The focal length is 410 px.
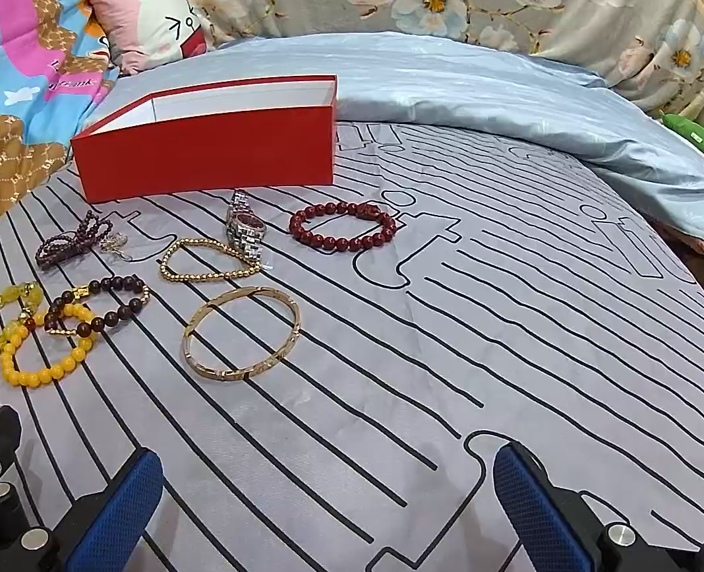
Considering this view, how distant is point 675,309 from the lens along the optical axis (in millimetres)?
214

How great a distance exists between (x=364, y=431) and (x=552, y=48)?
1330 millimetres

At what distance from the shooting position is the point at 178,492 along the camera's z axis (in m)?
0.125

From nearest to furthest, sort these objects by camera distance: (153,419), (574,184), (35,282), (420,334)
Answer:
(153,419) → (420,334) → (35,282) → (574,184)

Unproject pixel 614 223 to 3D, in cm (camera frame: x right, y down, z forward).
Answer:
(22.7, -6.1, 30.1)

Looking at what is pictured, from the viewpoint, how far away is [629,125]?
2.102 ft

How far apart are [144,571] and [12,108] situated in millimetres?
642

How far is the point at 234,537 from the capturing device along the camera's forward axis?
11.4cm

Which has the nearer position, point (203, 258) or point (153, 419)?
point (153, 419)

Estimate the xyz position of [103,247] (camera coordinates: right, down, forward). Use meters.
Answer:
(-0.174, -0.032, 0.251)

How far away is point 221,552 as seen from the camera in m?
0.108

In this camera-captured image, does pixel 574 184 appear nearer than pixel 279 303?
No

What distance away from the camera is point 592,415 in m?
0.154

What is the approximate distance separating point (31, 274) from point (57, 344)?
96mm

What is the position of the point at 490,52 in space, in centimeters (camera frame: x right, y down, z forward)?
(40.2, -68.4, 99.7)

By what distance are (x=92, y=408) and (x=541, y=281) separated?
0.251 m

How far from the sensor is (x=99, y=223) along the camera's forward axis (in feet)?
0.834

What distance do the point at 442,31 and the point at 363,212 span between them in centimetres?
111.0

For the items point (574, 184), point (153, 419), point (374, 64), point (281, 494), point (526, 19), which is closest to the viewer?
point (281, 494)

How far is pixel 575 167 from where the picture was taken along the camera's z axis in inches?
16.90

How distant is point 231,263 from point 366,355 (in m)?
0.105

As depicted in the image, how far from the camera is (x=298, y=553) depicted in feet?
0.364

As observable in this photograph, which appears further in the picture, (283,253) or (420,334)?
(283,253)
